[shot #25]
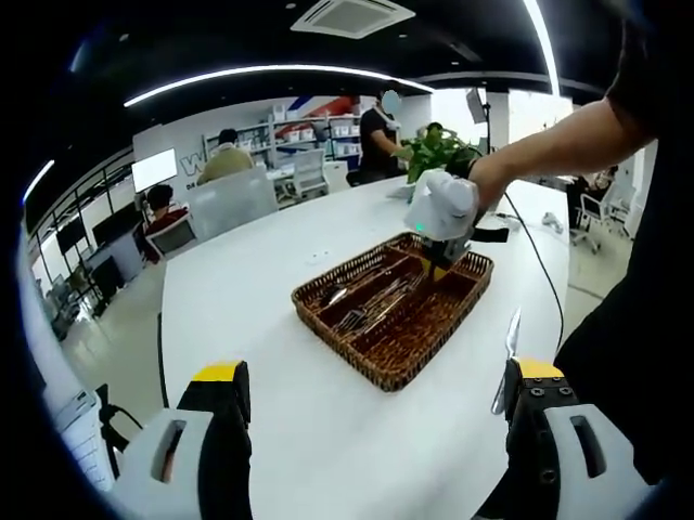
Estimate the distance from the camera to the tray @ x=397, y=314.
about 379 millimeters
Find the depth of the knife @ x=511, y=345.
about 314 millimeters
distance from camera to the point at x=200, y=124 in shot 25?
about 3160 millimeters
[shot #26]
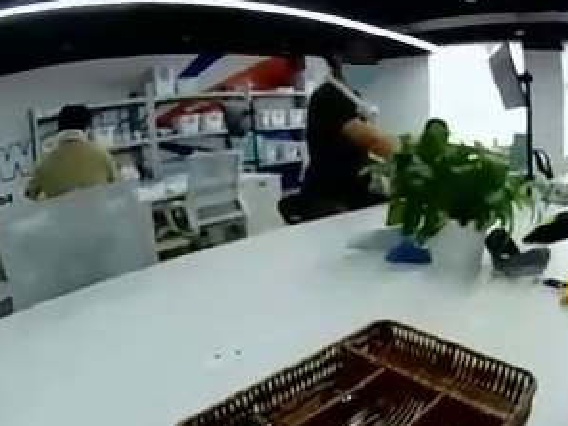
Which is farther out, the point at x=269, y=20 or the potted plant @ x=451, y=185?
the point at x=269, y=20
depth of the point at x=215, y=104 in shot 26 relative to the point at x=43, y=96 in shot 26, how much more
about 951 millimeters
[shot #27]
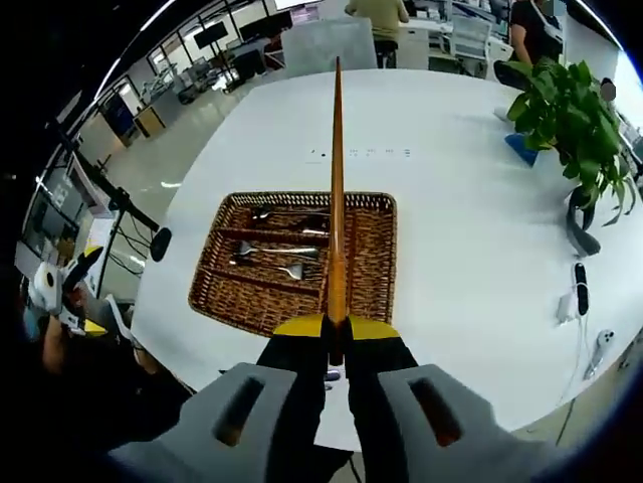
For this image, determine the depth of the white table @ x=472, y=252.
about 313 millimeters
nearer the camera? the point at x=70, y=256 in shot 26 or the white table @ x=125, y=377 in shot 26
the white table @ x=125, y=377 in shot 26
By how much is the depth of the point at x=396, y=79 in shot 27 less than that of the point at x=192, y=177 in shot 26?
2137 millimeters
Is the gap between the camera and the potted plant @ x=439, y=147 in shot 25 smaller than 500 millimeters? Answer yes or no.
no
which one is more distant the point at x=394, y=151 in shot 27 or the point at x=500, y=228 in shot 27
the point at x=394, y=151 in shot 27
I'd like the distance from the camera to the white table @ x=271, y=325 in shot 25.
about 404 millimeters
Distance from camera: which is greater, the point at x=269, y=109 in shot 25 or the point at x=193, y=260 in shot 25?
the point at x=269, y=109 in shot 25
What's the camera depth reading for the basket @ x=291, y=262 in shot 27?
about 365 millimeters
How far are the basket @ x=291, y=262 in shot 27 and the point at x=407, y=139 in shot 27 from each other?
about 394 millimeters
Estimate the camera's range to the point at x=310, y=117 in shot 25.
about 4431 millimeters
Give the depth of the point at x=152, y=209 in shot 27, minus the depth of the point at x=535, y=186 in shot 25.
506 millimeters
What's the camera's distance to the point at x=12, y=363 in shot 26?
about 610 millimeters
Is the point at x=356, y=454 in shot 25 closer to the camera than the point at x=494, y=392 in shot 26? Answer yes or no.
yes
